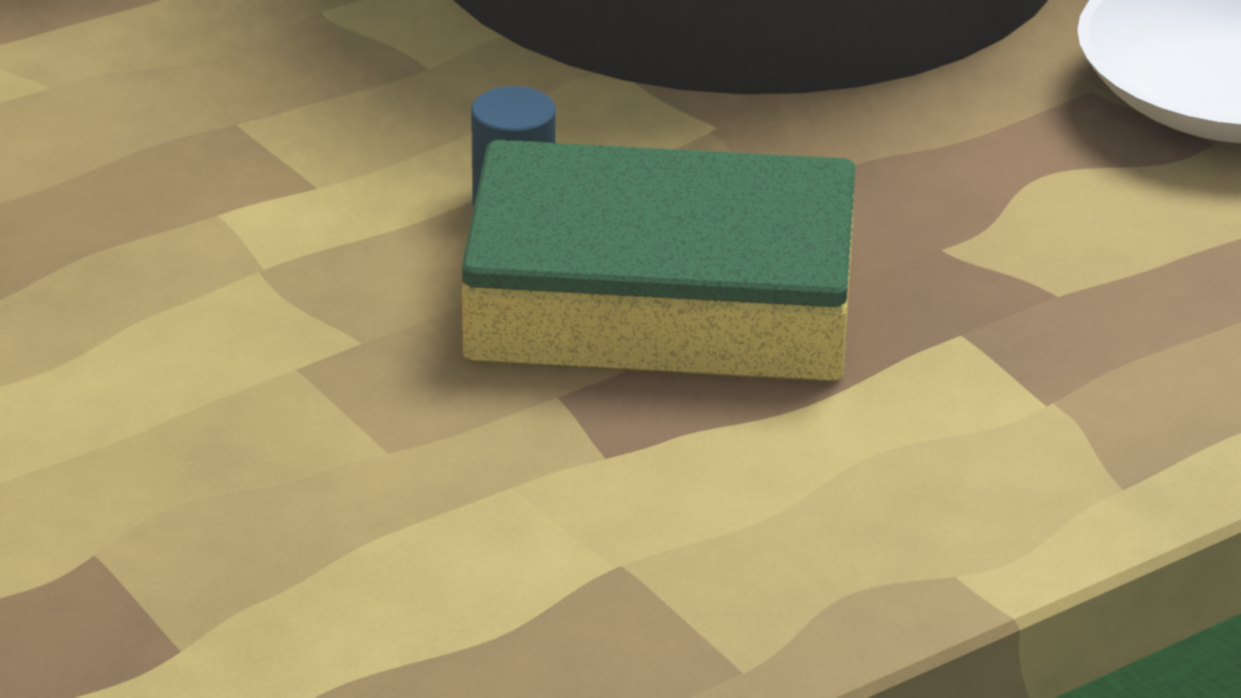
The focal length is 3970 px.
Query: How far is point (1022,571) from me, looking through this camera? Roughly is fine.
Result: It's roughly 37 inches from the lens.
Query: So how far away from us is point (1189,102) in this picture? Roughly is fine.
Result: Roughly 43 inches.
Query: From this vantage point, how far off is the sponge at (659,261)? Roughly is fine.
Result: Close to 39 inches.
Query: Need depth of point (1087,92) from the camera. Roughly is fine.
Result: It's about 44 inches away.
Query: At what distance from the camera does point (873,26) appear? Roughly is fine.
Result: Somewhere near 43 inches.
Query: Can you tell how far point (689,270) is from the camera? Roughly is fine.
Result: Approximately 39 inches.
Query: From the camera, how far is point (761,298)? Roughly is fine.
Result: Roughly 38 inches.
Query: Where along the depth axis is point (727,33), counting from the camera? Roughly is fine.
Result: Point (727,33) sits about 43 inches away.
